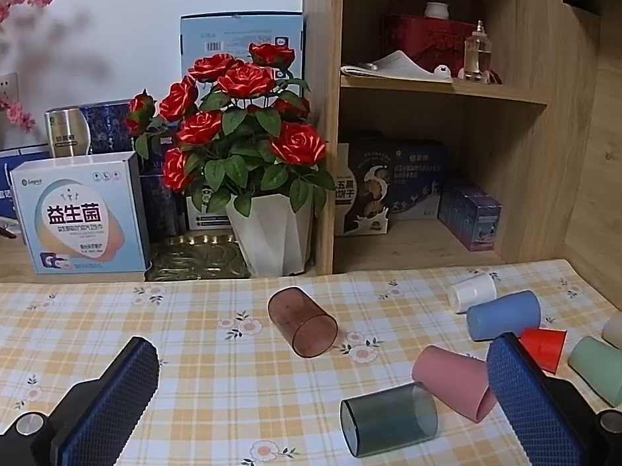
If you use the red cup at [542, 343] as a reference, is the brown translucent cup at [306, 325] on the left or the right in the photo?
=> left
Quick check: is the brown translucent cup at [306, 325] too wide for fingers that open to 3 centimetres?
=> Yes.
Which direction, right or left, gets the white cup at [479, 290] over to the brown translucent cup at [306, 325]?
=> left
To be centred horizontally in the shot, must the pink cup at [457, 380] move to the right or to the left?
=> left
